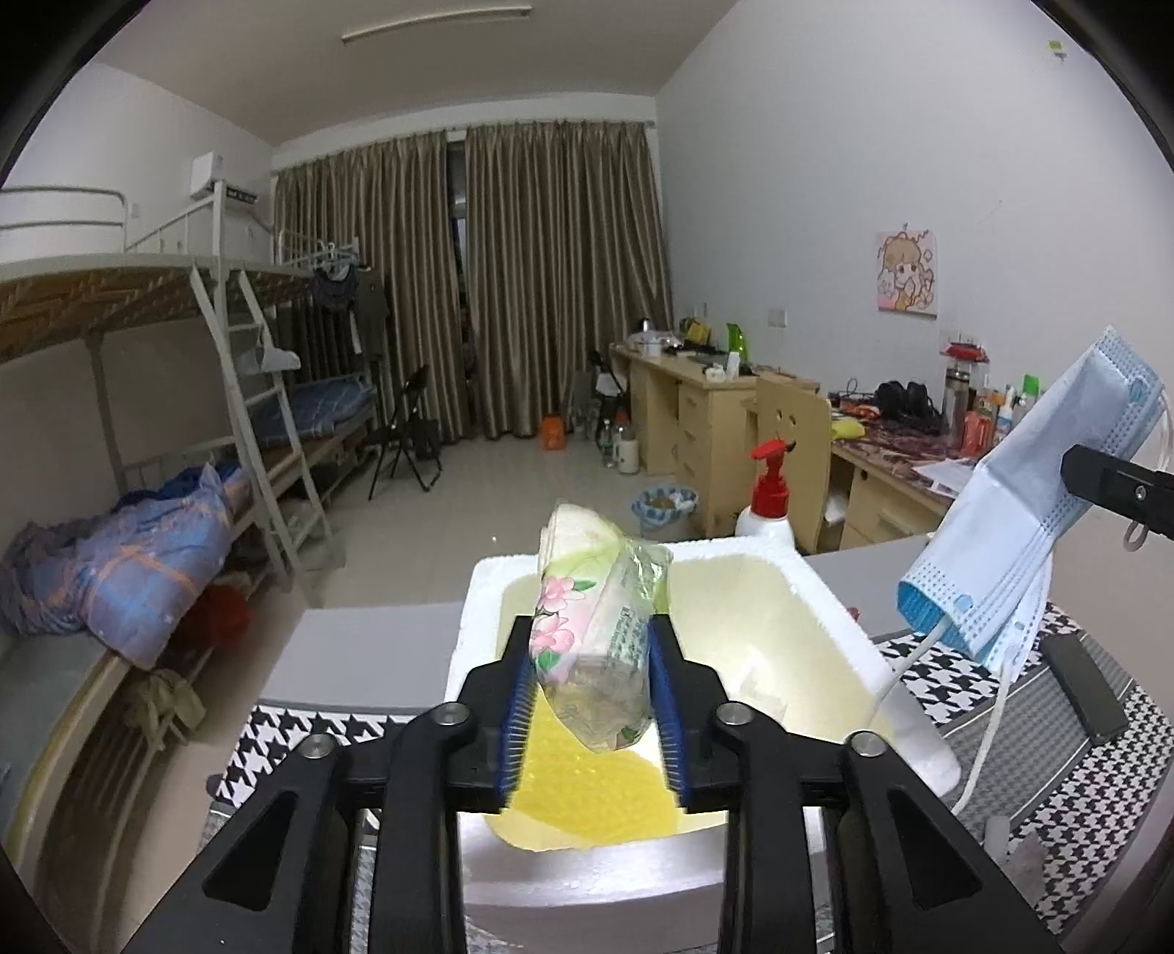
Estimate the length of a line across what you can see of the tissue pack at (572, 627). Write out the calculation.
Physical span ≈ 2.8 cm
Endpoints: (532, 623), (647, 636)
Span in the image = √((647 - 532)² + (636 - 623)²) = 116 px
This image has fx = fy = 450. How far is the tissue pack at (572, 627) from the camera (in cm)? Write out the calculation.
Distance from the camera = focal length × physical span / span in the image = 450 × 2.8 / 116 = 10.9 cm
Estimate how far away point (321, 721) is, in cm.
30.9
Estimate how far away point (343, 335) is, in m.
3.130
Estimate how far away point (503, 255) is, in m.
3.134
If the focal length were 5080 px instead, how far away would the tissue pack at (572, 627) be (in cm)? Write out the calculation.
Distance from the camera = focal length × physical span / span in the image = 5080 × 2.8 / 116 = 122.6 cm
